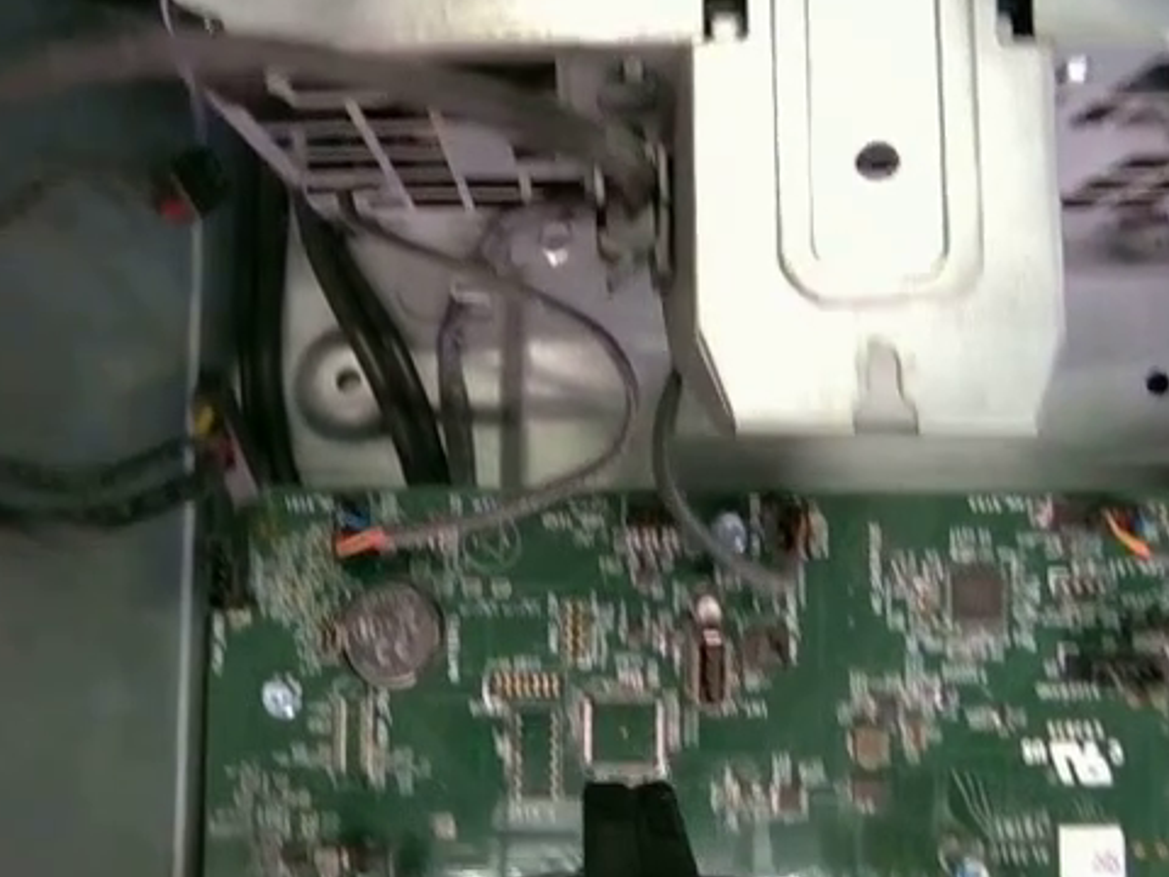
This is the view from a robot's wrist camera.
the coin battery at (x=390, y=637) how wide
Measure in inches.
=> 0.8 inches
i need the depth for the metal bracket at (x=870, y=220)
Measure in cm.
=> 12.5 centimetres
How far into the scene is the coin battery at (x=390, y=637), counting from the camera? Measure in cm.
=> 19.8 centimetres
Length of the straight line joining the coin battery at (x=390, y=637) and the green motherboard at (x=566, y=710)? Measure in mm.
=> 40 millimetres
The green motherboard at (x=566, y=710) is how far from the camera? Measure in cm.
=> 20.2 centimetres
